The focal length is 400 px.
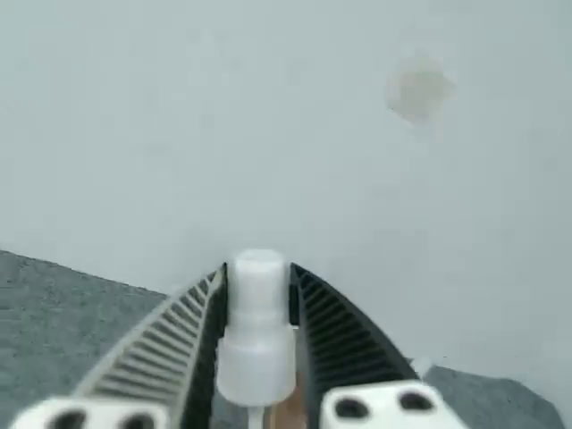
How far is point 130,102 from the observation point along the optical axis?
0.480 meters

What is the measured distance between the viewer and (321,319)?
4.10 inches

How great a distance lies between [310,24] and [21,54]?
1.060 feet

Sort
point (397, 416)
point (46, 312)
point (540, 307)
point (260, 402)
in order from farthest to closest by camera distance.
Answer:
1. point (540, 307)
2. point (46, 312)
3. point (260, 402)
4. point (397, 416)

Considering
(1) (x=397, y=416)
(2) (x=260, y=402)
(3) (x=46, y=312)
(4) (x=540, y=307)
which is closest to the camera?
(1) (x=397, y=416)

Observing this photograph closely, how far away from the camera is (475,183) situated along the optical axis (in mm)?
555

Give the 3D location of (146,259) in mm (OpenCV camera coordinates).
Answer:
(-196, 59, 572)

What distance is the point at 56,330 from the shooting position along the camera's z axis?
1.443ft

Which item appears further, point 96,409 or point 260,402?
point 260,402

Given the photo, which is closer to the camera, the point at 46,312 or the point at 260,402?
the point at 260,402

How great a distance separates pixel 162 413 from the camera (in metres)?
0.072

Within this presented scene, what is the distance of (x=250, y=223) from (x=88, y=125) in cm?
23.7

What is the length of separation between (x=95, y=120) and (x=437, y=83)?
1.357 ft

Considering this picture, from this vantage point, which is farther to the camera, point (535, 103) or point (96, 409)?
point (535, 103)

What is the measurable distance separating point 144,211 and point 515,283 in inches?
22.90

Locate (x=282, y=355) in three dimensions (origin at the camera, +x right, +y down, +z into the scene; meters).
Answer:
(-0.001, 0.046, 0.137)

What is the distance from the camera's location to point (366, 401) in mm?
74

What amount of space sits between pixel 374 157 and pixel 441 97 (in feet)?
0.351

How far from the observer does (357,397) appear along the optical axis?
0.075m

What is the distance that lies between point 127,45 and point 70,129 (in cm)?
12.5

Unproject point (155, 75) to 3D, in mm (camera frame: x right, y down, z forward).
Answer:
(-149, -165, 467)

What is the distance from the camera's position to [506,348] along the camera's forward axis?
28.59 inches

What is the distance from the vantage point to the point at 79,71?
1.507ft
